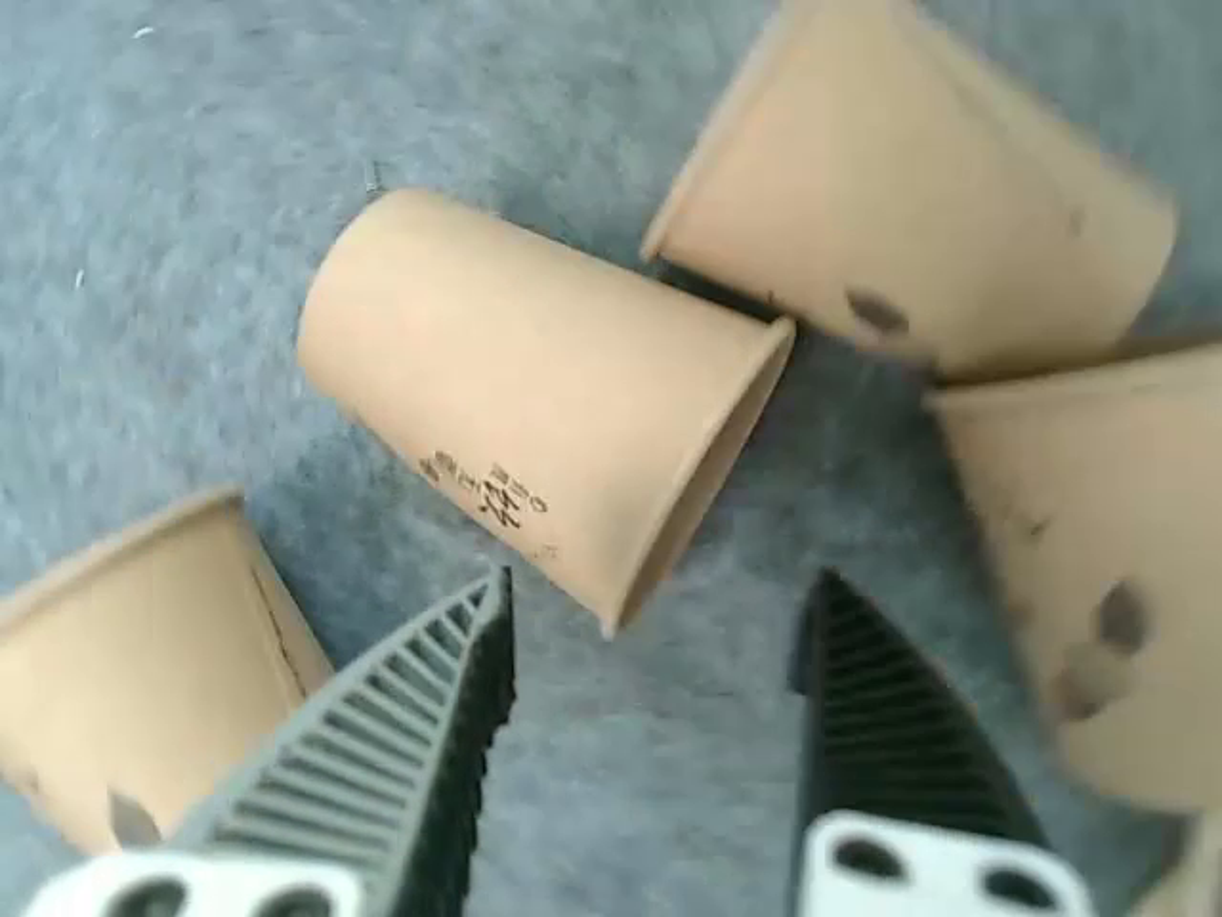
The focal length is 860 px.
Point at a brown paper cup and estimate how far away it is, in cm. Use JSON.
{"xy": [569, 396], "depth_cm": 14.5}
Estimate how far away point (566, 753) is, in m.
0.217
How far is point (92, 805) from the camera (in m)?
0.163
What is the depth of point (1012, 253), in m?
0.152
